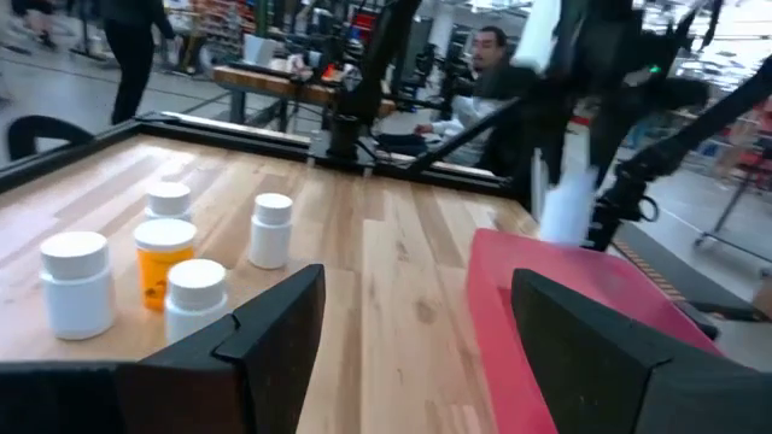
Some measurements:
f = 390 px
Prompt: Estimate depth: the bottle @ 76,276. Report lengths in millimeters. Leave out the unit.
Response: 262

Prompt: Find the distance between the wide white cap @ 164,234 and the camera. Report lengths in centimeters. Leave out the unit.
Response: 30.9

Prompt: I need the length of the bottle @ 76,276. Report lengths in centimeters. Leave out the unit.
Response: 7.7

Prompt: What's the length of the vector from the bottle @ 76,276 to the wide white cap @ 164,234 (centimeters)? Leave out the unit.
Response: 6.4

